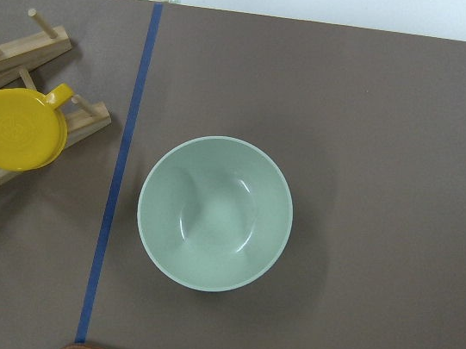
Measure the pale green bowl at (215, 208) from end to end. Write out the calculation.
Physical size ≈ 13.3 cm
Endpoints: (190, 287), (239, 140)
Apparent size = √((239 - 190)² + (287 - 140)²) = 155 px
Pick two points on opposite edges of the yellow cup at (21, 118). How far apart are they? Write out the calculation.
Physical size ≈ 6.6 cm
Endpoints: (19, 88), (26, 170)
Apparent size = √((26 - 19)² + (170 - 88)²) = 82 px
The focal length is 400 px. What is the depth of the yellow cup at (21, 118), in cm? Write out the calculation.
Distance from the camera = focal length × physical size / apparent size = 400 × 6.6 / 82 = 32.2 cm
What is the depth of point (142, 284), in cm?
39.2
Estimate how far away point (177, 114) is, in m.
0.420
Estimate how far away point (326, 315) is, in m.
0.376
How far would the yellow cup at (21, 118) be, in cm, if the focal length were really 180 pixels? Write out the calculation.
Distance from the camera = focal length × physical size / apparent size = 180 × 6.6 / 82 = 14.5 cm
